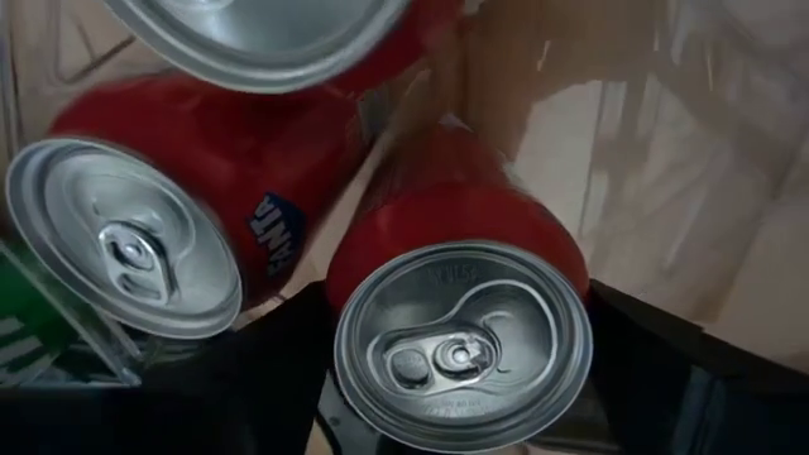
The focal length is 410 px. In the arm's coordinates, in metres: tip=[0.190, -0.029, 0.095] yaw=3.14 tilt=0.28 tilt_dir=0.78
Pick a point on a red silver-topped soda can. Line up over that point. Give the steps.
Red silver-topped soda can: pixel (456, 282)
Spot straight below the gripper: (472, 158)
Gap right in the image ≈ 0.004 m
Gap up in the image ≈ 0.023 m (as if seen from straight overhead; perspective puts the point's pixel below the landing spot)
Image right, in the arm's axes = (cos(yaw), sin(yaw)) = (cos(3.14), sin(3.14)) = (-1.000, 0.002)
Image up, in the arm's axes = (-sin(yaw), cos(yaw)) = (-0.002, -1.000)
Move = gap right × image right + gap up × image up = 0.004 × (-1.000, 0.002) + 0.023 × (-0.002, -1.000) = (-0.004, -0.023) m
Goal = tip + move = (0.190, -0.029) + (-0.004, -0.023) = (0.186, -0.052) m
Length of the move = √((-0.004)² + (-0.023)²) = 0.023 m
Lined up before moving (within 0.02 m)? 0.023 ≥ 0.02, so no
